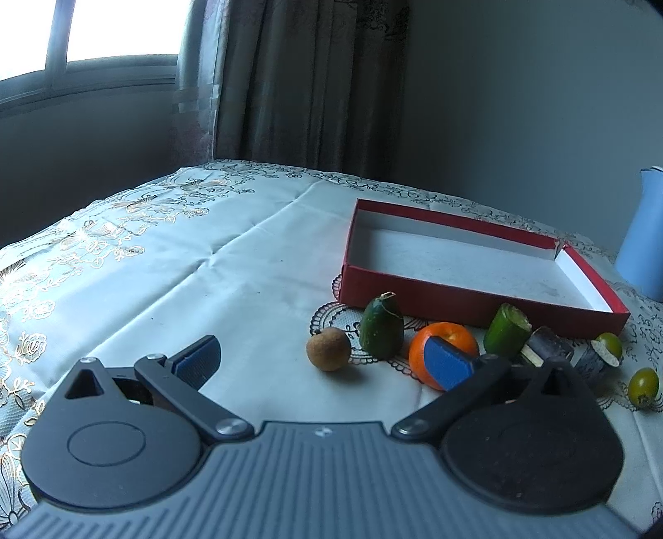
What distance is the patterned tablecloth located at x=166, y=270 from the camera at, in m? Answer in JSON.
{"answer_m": 0.256}
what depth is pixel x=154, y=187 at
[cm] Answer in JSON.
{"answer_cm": 47.2}
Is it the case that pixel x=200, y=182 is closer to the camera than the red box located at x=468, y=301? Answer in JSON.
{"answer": false}
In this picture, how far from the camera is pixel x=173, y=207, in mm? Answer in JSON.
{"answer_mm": 386}
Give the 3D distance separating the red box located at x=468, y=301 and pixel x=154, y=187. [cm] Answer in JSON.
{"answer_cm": 50.6}
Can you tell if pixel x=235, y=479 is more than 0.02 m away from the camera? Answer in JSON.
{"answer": true}
